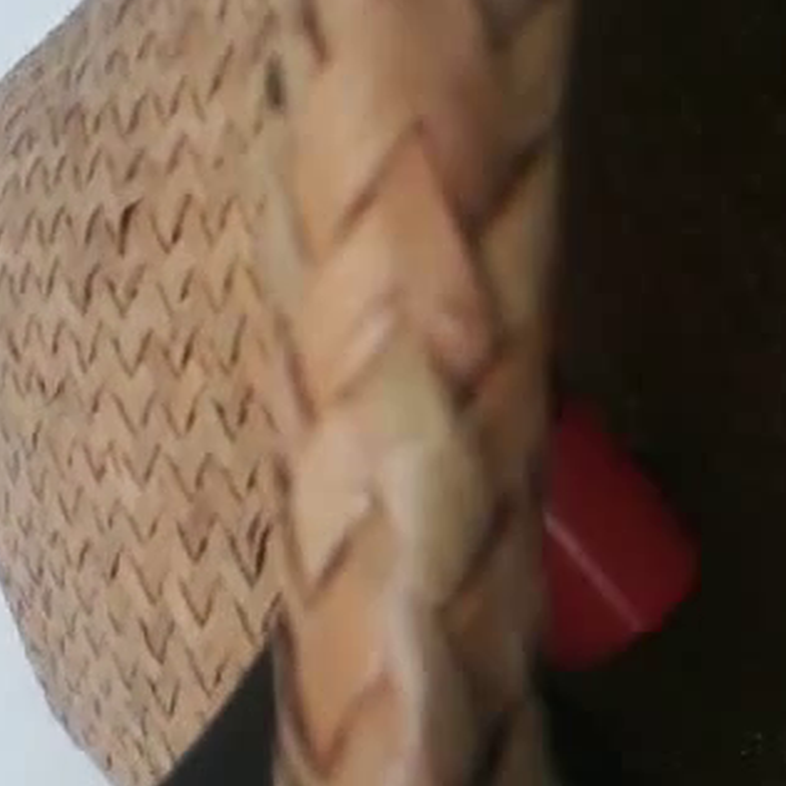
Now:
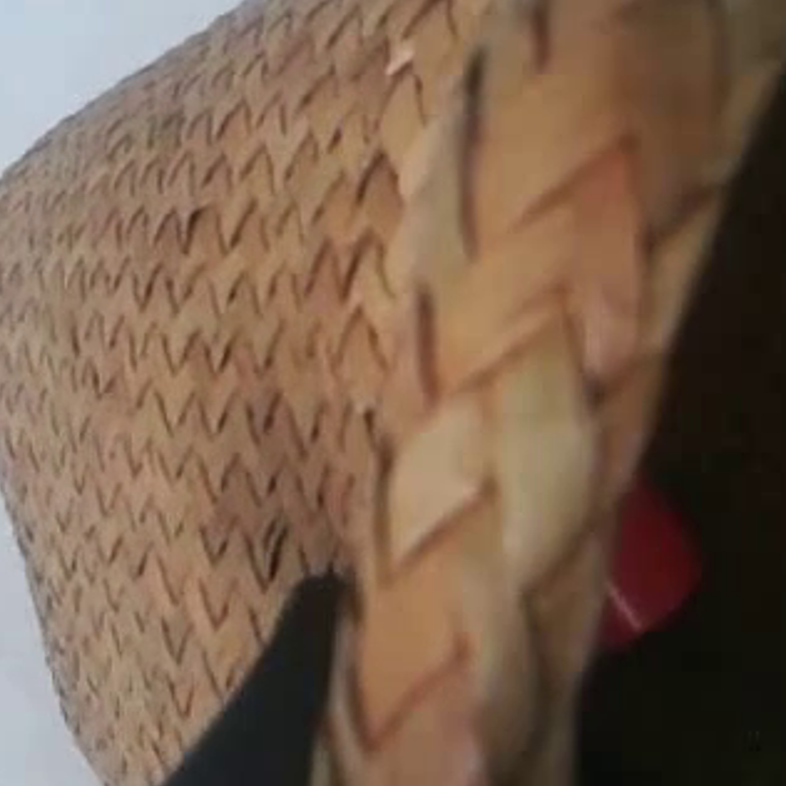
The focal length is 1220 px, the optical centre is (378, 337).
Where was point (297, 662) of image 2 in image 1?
on the gripper
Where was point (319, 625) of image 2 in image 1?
on the gripper
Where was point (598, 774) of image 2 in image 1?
on the gripper
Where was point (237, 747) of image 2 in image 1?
on the gripper
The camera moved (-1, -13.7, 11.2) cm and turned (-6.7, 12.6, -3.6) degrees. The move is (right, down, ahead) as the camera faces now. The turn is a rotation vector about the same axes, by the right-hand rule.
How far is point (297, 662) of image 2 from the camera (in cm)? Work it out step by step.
In image 1: it moves with the camera, so can't triangulate
Depth by eye: about 9.7 cm
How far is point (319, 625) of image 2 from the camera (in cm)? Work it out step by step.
In image 1: it moves with the camera, so can't triangulate
Depth by eye: about 10.3 cm
